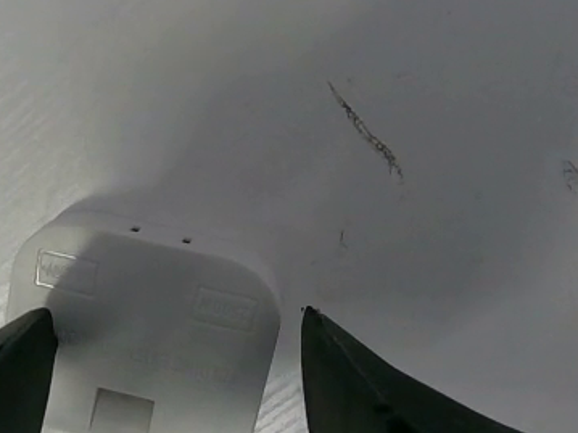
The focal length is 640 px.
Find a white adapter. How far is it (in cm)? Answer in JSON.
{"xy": [165, 313], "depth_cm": 14.7}
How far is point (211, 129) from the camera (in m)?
0.15
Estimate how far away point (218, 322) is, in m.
0.15
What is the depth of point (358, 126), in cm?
14.8
